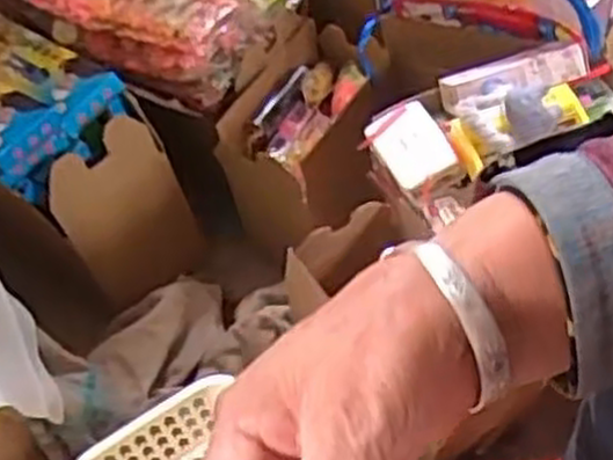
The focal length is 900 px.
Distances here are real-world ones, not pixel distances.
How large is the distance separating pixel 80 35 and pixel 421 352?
817 millimetres

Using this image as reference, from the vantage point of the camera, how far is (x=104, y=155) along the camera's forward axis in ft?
2.976

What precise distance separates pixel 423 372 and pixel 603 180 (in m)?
0.092

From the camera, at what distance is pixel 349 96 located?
0.953 metres

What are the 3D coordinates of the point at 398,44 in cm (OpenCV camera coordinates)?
(9.6, -19.1, 93.5)

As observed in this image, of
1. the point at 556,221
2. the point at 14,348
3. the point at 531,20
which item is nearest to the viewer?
the point at 556,221

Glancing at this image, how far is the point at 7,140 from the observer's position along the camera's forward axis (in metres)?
0.855

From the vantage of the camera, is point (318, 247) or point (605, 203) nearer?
point (605, 203)

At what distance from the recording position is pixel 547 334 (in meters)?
0.298

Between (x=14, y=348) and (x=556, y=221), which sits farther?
(x=14, y=348)

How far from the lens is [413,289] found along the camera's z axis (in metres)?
0.279

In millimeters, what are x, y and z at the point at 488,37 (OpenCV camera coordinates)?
(181, -192, 889)

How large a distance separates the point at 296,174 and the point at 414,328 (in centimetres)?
65.2

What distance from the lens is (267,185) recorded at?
938 millimetres

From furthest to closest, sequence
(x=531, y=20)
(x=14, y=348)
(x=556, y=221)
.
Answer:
1. (x=531, y=20)
2. (x=14, y=348)
3. (x=556, y=221)

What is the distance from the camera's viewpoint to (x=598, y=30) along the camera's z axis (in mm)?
841

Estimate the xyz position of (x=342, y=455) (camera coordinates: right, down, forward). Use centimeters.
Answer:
(1.0, 6.3, 25.3)

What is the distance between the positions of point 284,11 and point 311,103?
0.340ft

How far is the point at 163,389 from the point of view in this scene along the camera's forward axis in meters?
0.854

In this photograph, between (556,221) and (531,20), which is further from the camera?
(531,20)

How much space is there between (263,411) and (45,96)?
67.8 cm

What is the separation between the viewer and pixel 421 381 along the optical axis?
0.266 m

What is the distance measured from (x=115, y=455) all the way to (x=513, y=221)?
1.429 feet
